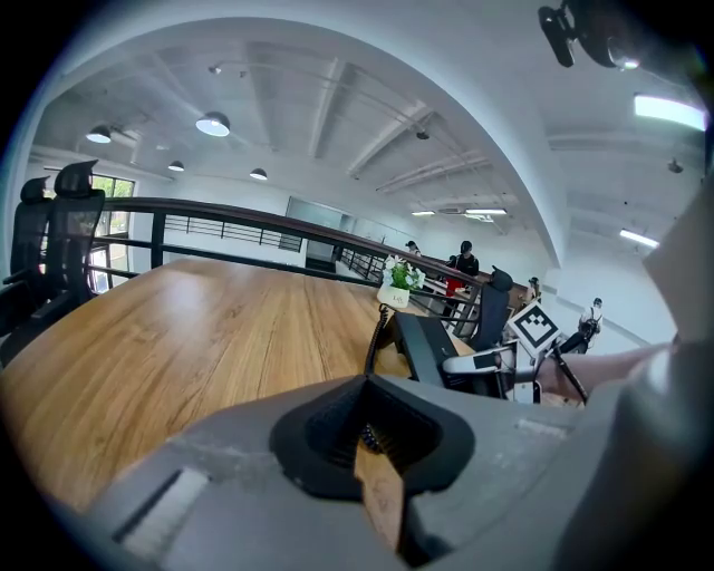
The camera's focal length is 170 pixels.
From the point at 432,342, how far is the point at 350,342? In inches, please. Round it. Approximately 6 in.
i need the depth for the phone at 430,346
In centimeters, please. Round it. Approximately 26 cm.
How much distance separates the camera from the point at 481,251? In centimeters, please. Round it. Approximately 425 cm.
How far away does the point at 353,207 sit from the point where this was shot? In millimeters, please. Approximately 5919 mm.
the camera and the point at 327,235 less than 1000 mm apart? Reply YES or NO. YES.
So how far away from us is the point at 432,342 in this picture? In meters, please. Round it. Approximately 0.27 m.
